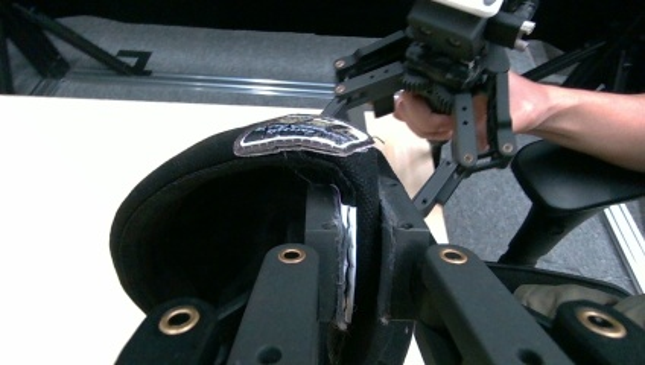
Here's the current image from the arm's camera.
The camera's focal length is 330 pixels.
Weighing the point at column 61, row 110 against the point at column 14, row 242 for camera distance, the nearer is the point at column 14, row 242.
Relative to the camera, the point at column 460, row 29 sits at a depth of 18.5 cm.
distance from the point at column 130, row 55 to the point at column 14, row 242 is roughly 143.7 cm
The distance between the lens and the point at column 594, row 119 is 29.6 cm.
